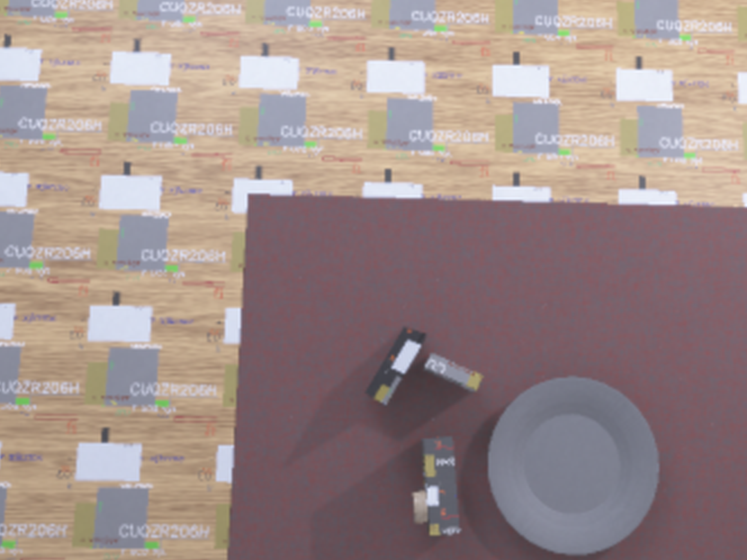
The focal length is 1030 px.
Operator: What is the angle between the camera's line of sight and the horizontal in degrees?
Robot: 82°
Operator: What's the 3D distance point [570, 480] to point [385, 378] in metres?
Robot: 0.244 meters
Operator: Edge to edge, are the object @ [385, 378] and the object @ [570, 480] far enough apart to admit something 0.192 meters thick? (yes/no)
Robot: no
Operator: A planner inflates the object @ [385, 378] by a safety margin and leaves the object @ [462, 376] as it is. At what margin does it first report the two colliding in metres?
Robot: 0.014 meters
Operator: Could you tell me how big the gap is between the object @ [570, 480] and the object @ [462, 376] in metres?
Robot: 0.042 meters
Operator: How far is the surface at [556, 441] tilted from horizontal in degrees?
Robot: 0°
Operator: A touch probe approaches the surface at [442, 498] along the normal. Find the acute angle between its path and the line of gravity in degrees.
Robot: 0°
